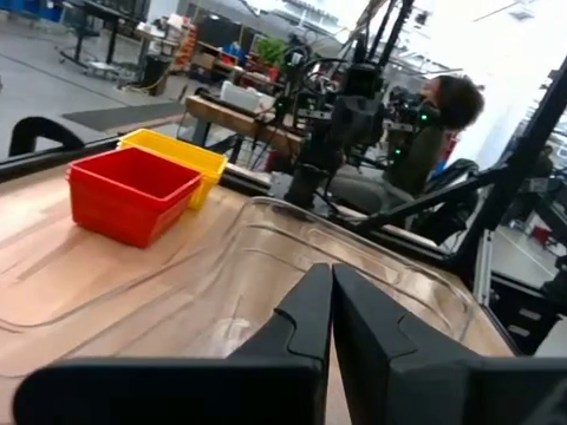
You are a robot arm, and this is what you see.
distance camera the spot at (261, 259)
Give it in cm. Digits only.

55.1

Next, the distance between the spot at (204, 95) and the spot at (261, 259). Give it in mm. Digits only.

1513

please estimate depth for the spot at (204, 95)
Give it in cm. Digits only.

187.9

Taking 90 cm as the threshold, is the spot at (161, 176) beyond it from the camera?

No

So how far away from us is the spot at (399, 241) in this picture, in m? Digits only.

0.791

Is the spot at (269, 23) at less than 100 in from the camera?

No

